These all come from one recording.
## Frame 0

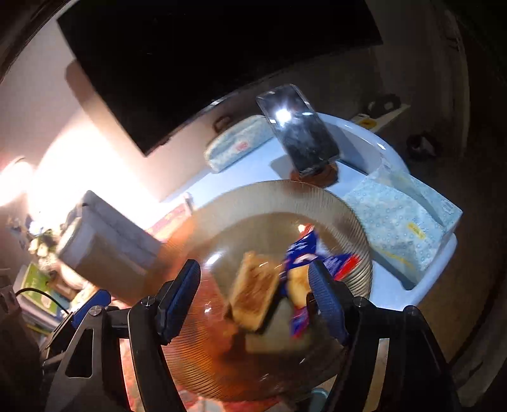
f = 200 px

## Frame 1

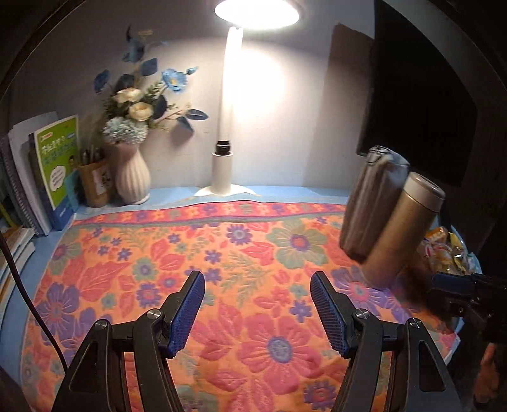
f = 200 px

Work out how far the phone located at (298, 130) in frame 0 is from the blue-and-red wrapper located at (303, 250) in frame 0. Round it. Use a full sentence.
A straight line from the phone located at (298, 130) in frame 0 to the blue-and-red wrapper located at (303, 250) in frame 0 would be 18 centimeters long.
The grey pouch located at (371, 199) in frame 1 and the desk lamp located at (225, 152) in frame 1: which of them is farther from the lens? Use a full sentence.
For the grey pouch located at (371, 199) in frame 1 versus the desk lamp located at (225, 152) in frame 1, the deeper object is the desk lamp.
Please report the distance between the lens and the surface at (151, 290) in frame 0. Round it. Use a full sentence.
The surface at (151, 290) in frame 0 sits 22 centimeters from the camera.
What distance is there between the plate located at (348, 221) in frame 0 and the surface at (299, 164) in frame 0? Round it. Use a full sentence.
Between the plate located at (348, 221) in frame 0 and the surface at (299, 164) in frame 0, the distance is 12 centimeters.
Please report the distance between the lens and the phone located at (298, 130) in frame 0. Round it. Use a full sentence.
In camera coordinates, the phone located at (298, 130) in frame 0 has a depth of 28 centimeters.
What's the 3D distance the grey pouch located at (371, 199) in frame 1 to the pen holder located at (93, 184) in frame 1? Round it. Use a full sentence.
The pen holder located at (93, 184) in frame 1 lies at a distance from the grey pouch located at (371, 199) in frame 1 of about 60 centimeters.
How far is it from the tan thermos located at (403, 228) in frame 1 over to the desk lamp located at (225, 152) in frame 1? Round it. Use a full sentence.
A straight line from the tan thermos located at (403, 228) in frame 1 to the desk lamp located at (225, 152) in frame 1 would be 39 centimeters long.
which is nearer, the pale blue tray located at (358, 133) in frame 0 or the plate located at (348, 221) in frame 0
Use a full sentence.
Weighing the pale blue tray located at (358, 133) in frame 0 against the plate located at (348, 221) in frame 0 for camera distance, the nearer is the plate.
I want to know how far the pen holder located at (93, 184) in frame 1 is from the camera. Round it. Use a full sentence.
The distance from the camera to the pen holder located at (93, 184) in frame 1 is 37 centimeters.
